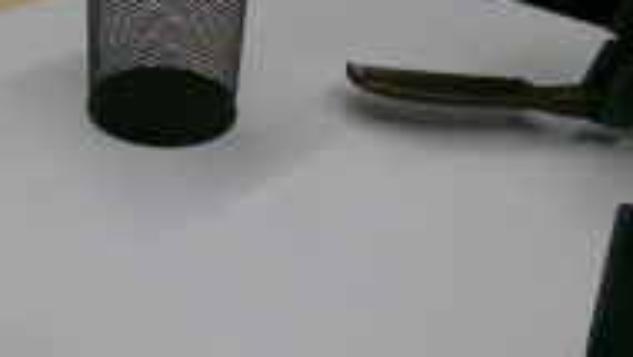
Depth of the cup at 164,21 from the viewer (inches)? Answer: Roughly 13.1 in from the viewpoint.
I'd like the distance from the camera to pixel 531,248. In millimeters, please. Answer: Approximately 348 mm.
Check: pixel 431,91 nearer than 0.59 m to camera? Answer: Yes
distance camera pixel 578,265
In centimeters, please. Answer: 34.4 cm or so.
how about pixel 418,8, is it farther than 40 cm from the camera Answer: Yes
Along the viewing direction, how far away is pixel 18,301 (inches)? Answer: 10.2 in, roughly.
